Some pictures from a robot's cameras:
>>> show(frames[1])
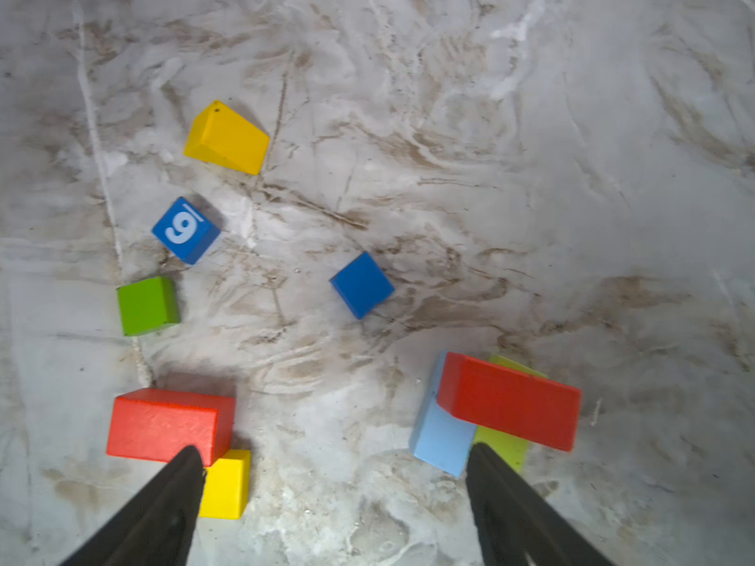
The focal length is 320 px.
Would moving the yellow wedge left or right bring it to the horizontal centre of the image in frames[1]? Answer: right
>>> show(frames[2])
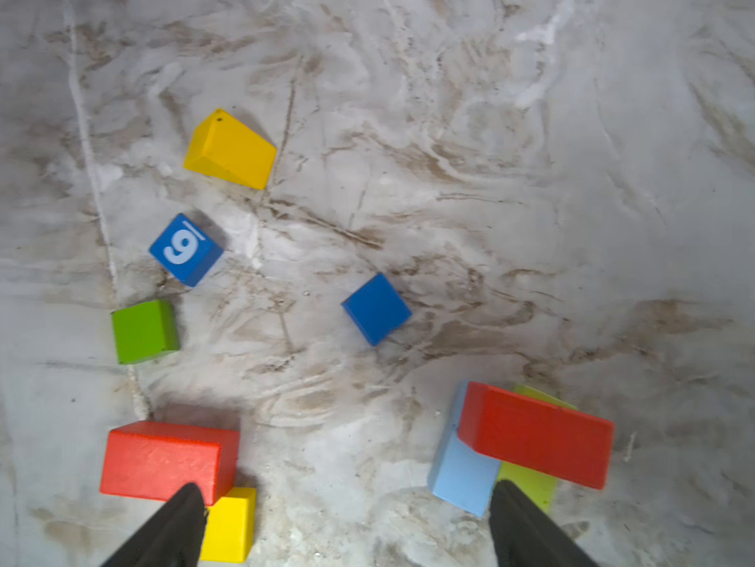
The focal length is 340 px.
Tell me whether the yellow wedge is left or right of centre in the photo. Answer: left
